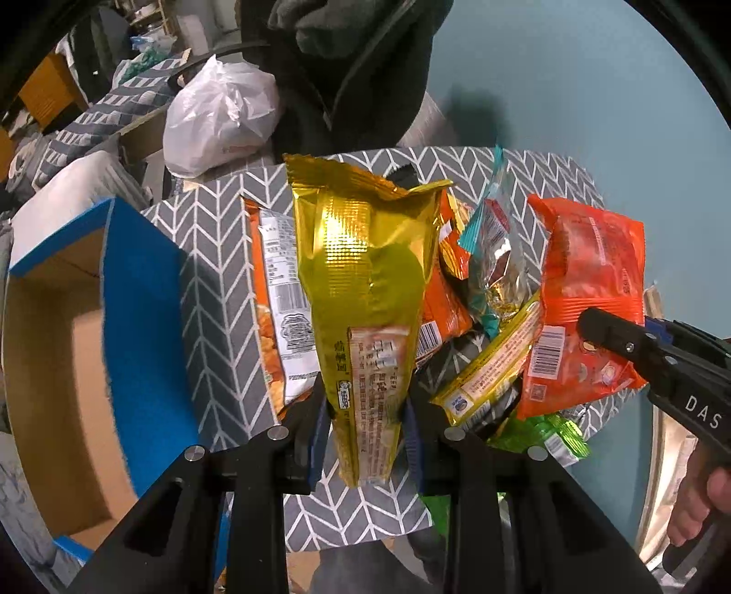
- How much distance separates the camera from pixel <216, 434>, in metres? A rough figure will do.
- 0.20 m
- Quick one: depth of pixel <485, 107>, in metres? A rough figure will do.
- 0.48 m
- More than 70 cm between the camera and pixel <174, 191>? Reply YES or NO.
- NO
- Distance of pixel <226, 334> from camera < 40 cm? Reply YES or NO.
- YES
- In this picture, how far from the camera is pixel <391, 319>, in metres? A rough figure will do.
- 0.07 m
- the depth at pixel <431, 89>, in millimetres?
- 636 mm
